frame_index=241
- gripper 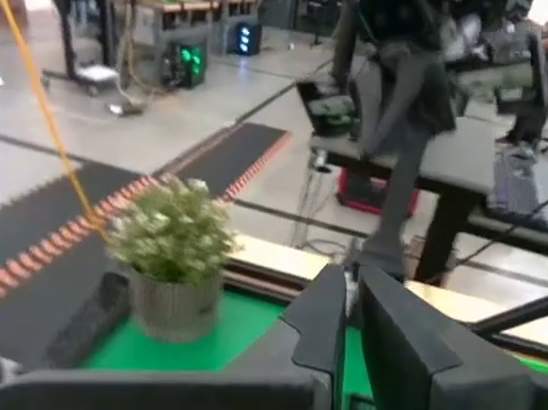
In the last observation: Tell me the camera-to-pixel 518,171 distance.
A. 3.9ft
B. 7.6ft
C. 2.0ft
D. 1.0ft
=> A
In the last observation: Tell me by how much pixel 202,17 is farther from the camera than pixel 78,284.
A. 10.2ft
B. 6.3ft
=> A
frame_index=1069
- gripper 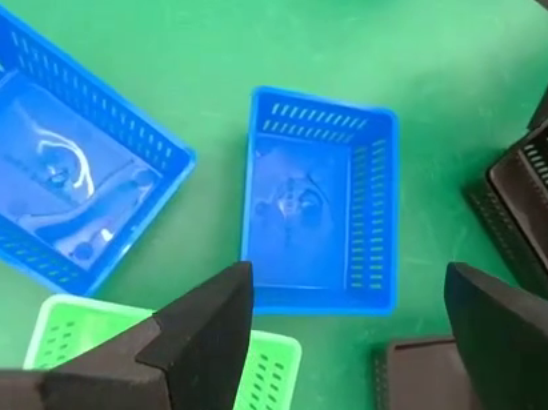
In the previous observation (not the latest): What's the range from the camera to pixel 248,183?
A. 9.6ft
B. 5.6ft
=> A
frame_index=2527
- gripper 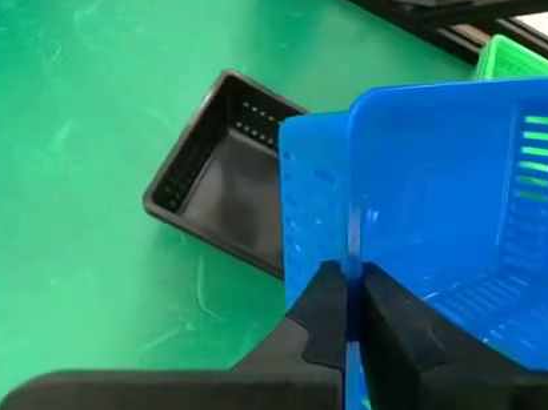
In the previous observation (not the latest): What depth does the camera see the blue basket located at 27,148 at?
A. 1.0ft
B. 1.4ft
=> A
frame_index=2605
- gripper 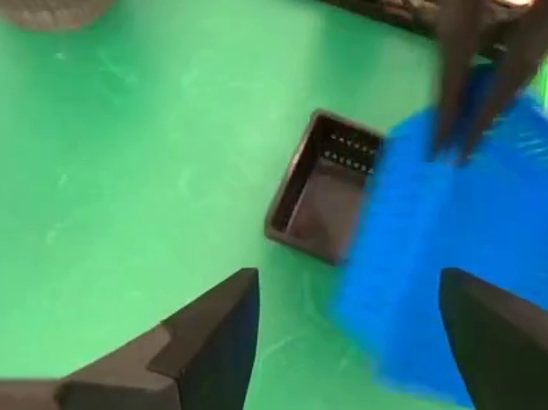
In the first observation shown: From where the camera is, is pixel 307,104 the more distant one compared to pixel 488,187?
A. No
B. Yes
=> A
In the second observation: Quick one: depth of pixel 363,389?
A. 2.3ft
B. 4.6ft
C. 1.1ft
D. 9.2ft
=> C
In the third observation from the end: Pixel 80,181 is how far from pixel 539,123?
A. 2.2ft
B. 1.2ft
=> B
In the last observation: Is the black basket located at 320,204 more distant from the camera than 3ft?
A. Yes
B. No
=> B
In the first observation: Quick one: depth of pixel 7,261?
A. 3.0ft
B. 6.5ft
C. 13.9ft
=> B
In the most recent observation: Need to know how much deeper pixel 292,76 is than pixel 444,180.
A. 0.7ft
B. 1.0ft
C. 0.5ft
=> B
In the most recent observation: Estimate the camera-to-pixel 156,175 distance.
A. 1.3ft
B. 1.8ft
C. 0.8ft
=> A
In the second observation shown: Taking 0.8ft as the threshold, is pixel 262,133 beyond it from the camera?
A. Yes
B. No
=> A
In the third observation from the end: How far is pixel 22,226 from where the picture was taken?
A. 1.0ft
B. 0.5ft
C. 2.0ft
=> A
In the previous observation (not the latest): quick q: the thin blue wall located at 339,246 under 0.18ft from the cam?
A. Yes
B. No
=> B
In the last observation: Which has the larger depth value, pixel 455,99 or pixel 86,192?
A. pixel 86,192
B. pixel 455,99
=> A
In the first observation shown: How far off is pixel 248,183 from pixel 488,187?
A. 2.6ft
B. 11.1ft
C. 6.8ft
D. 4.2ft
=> C
